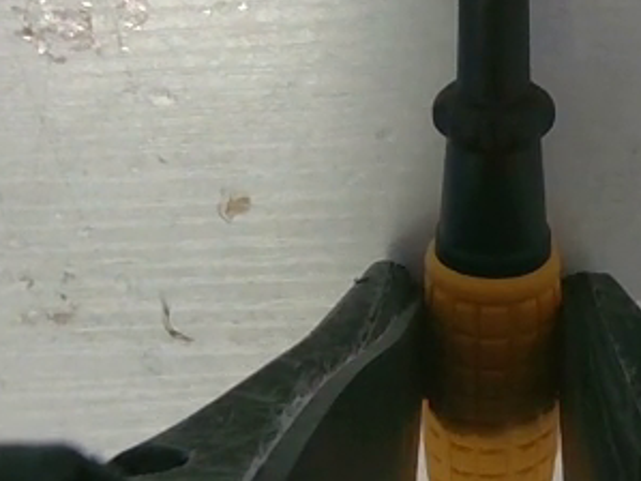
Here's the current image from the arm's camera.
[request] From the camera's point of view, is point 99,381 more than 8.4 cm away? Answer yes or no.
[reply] yes
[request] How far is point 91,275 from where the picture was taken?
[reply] about 16.4 cm
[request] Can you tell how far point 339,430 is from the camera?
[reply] about 8.5 cm
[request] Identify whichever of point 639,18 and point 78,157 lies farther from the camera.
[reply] point 78,157
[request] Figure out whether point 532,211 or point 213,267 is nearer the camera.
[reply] point 532,211
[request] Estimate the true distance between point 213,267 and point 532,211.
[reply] about 5.9 cm
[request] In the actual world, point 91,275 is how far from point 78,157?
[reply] about 2.3 cm
